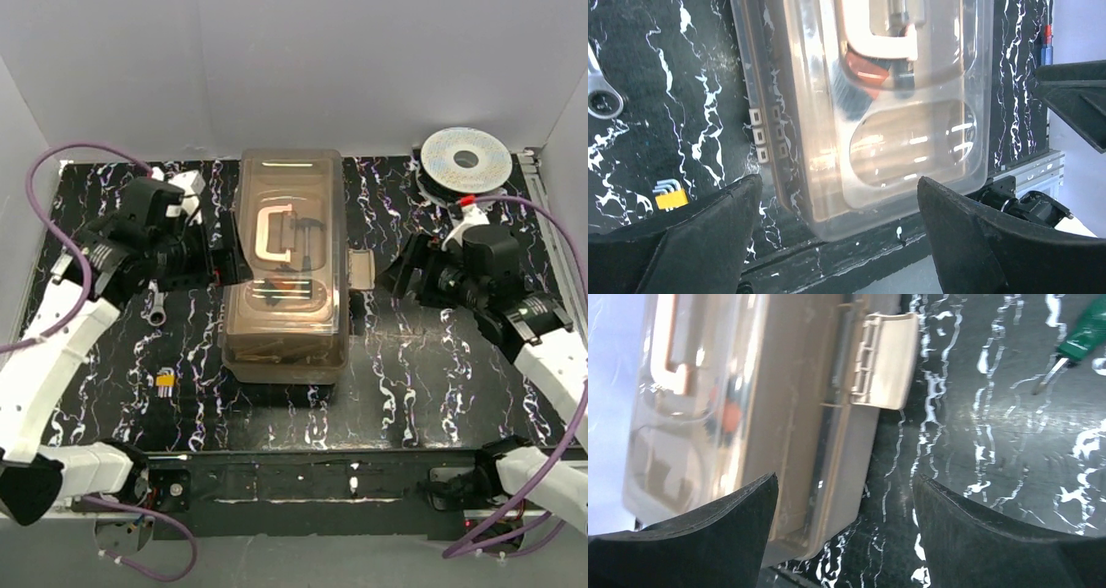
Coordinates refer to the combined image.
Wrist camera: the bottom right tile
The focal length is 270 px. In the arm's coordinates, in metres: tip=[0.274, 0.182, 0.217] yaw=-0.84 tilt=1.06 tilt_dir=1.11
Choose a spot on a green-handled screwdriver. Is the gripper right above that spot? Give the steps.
Green-handled screwdriver: pixel (1083, 331)
Where the gripper would land: (930, 468)
Gap right in the picture ≈ 0.144 m
Gap up in the picture ≈ 0.120 m
Picture right, in the arm's axes = (cos(yaw), sin(yaw)) = (cos(-0.84), sin(-0.84)) = (0.667, -0.745)
Picture up, in the arm's axes = (-sin(yaw), cos(yaw)) = (0.745, 0.667)
Move = gap right × picture right + gap up × picture up = 0.144 × (0.667, -0.745) + 0.120 × (0.745, 0.667) = (0.185, -0.027) m
Target = tip + move = (0.274, 0.182) + (0.185, -0.027) = (0.459, 0.155) m
Distance to move = √(0.185² + (-0.027)²) = 0.187 m
Lined up (within 0.02 m)? 0.187 ≥ 0.02, so no
